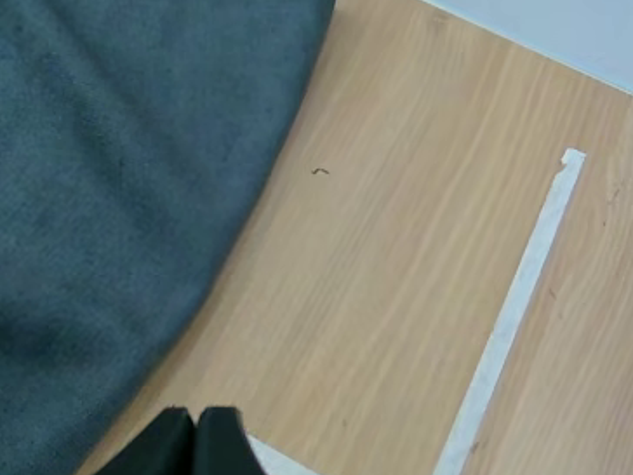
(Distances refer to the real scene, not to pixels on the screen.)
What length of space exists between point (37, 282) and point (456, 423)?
0.224 metres

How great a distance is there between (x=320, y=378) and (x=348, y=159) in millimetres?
129

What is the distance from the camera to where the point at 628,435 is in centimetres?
34.8

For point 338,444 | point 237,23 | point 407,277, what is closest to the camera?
point 338,444

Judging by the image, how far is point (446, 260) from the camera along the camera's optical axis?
0.375 meters

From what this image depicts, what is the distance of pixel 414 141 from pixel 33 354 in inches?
9.47

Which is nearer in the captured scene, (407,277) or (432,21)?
(407,277)

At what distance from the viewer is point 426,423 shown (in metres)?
0.339

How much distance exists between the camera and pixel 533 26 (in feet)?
1.451

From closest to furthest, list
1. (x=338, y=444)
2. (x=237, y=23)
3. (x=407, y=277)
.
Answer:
(x=338, y=444)
(x=407, y=277)
(x=237, y=23)

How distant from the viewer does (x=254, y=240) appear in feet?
1.206

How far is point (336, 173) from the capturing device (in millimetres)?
390

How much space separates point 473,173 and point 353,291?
0.104 m

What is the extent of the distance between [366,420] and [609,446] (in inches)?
4.87

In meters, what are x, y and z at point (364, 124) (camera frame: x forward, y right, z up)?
(0.405, 0.028, 0.067)

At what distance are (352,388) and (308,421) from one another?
0.091 ft

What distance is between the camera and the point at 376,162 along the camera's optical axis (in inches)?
15.58

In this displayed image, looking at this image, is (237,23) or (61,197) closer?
(61,197)

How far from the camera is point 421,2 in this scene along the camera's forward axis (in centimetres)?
44.6

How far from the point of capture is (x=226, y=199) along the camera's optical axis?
1.212 ft

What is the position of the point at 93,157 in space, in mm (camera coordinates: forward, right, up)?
(371, -124, 45)

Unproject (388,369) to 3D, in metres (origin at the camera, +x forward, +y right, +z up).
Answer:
(0.347, 0.036, -0.068)
